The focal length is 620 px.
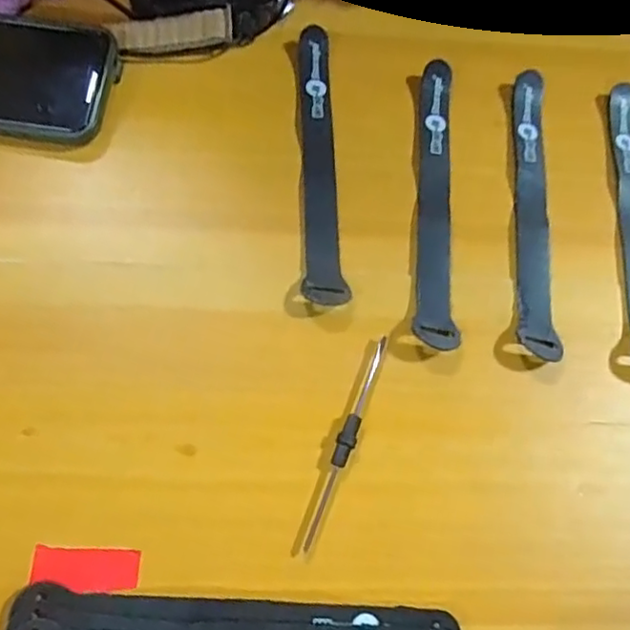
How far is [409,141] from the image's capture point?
387mm

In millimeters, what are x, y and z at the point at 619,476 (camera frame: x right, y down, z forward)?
(158, 84, 320)

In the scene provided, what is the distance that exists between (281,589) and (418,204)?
224mm

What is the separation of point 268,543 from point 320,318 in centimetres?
11.8

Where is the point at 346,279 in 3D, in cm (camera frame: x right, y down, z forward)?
(1.7, -2.0, 34.7)

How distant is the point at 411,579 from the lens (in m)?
0.289

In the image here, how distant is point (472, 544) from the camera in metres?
0.298

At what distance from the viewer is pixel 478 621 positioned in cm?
28.6

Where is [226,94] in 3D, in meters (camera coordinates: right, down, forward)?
(-0.057, -0.141, 0.396)

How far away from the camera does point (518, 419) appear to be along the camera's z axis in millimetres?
325

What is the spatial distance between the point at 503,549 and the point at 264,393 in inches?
5.54

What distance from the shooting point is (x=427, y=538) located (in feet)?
0.974

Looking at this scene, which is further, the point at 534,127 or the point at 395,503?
the point at 534,127

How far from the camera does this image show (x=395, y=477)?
0.307 m

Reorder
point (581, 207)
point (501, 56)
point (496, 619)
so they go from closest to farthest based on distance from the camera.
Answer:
point (496, 619), point (581, 207), point (501, 56)

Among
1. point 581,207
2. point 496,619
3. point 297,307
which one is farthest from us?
point 581,207

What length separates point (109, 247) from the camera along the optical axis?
1.167ft

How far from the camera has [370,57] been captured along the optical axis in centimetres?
41.2

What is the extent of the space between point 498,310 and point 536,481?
0.307 feet

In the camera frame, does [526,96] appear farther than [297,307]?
Yes

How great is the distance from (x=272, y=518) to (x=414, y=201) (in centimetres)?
19.8

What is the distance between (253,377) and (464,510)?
0.411ft

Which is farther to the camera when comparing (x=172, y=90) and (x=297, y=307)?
(x=172, y=90)
